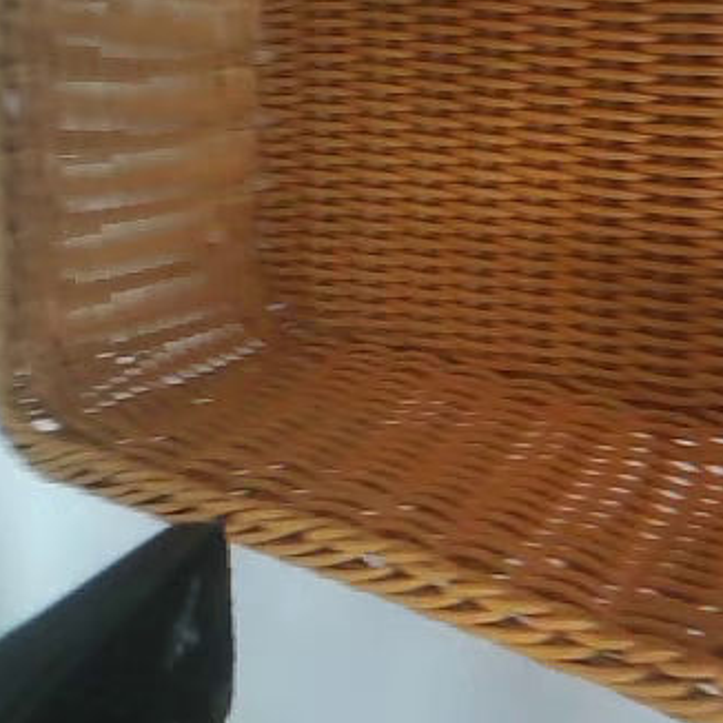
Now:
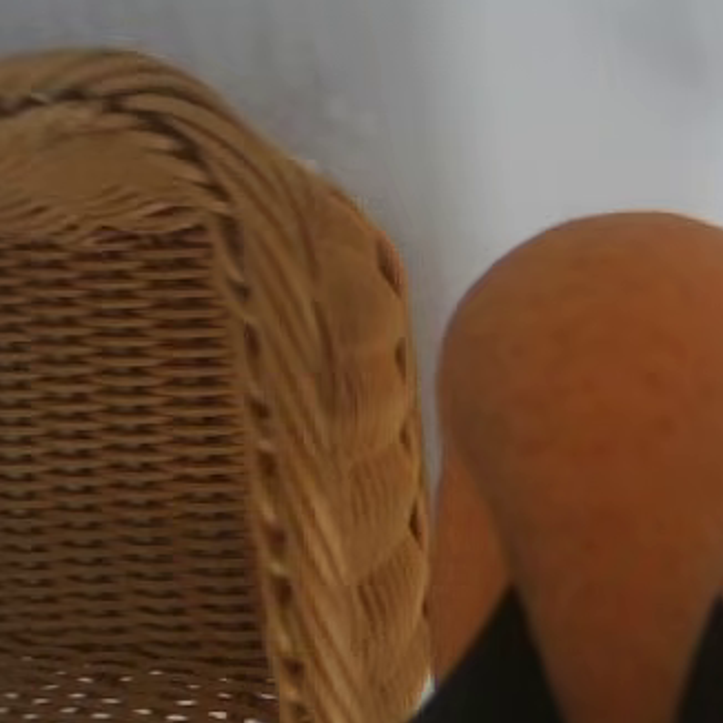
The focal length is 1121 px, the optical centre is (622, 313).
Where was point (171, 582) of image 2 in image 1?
[610, 359]
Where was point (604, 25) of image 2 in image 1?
out of view
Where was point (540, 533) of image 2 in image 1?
moved
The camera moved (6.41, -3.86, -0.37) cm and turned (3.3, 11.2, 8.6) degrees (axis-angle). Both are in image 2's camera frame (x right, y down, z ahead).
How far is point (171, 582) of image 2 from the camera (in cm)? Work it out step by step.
In image 1: (610, 359)
Lens distortion: small
Corrected for the turn = (610, 359) rotated by (-3.3, -11.2, -8.6) degrees = (400, 444)
Parallax in x = 400 − 171 = 229 px
Pixels from centre = 400 − 622 = -222 px
Depth = (focal length × move right − pixels from centre × move ahead) ÷ parallax = (1121 × 6.41 − (-222) × (-0.37)) ÷ 229 = (7185.61 − 82.14) ÷ 229 = 7103.47 ÷ 229 = 31.0 cm
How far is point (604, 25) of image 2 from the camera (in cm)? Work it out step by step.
In image 1: out of view, so can't triangulate
Estimated depth ≈ 25.4 cm
